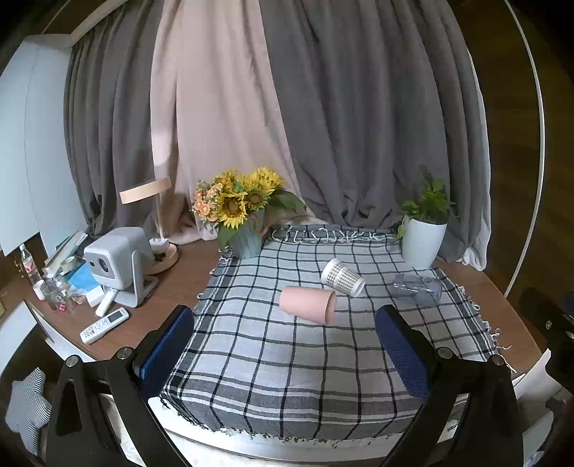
Please check if the pink cup near (311, 304)'s width goes beyond 8 cm. (yes/no)
No
Could you tell me how far apart the white patterned cup near (337, 276) and the pink cup near (311, 304) really are (centimeters)? Round it.
12
From the image, estimate how long the pink cup near (311, 304) really is. Give it in centimeters. Round it.
12
Tell me the distance from the viewpoint to the pink cup near (311, 304). Give it in centimeters. Round it.
42
